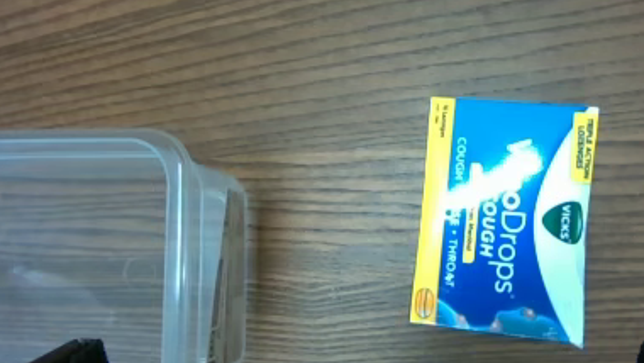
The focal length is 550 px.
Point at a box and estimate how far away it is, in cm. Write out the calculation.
Pixel: (509, 163)
Endpoints: (496, 332), (512, 102)
Size in pixels = √((512 - 496)² + (332 - 102)²) = 231 px
Real size ≈ 11.1 cm
Depth = focal length × real size / size in pixels = 550 × 11.1 / 231 = 26.4 cm
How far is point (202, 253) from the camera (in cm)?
21.9
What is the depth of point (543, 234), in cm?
25.8
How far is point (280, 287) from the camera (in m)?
0.31
